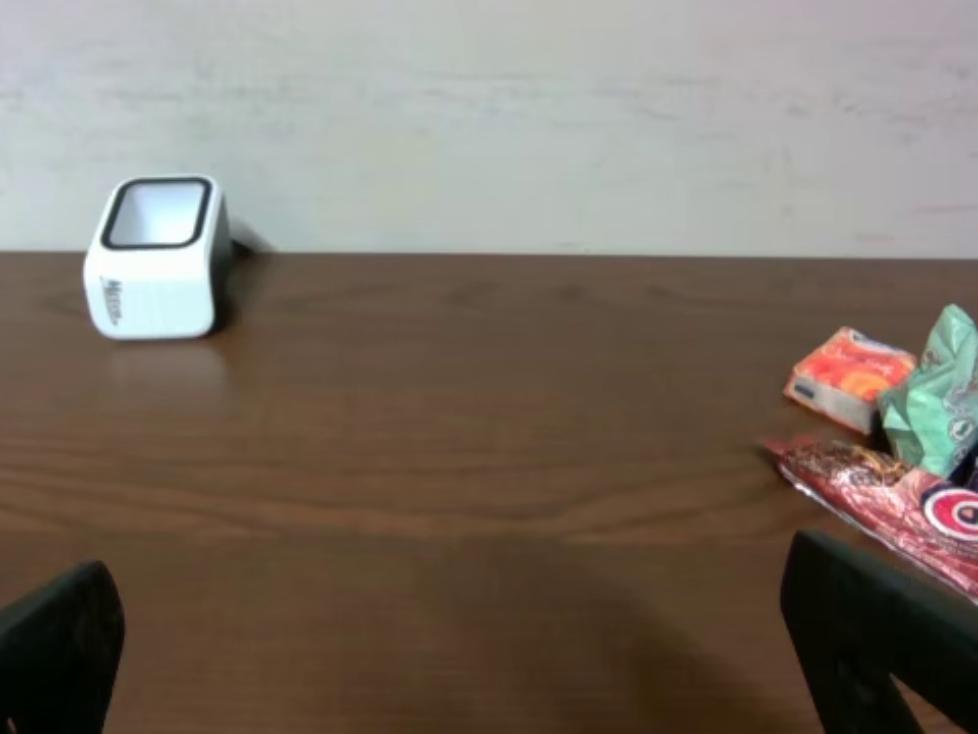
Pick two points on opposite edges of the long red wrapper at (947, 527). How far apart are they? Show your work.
Actual size ≈ 4.1 cm
Opposite edges: (926, 568), (968, 489)
Size in the image = √((968 − 926)² + (568 − 489)²) = 89 px
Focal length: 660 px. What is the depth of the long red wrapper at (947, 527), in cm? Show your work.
Distance = focal length × actual size ÷ size in the image = 660 × 4.1 ÷ 89 = 30.4 cm
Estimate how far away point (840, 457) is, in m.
0.341
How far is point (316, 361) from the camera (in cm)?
45.8
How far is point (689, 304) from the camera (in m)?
0.527
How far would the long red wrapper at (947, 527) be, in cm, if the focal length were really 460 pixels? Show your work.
Distance = focal length × actual size ÷ size in the image = 460 × 4.1 ÷ 89 = 21.2 cm
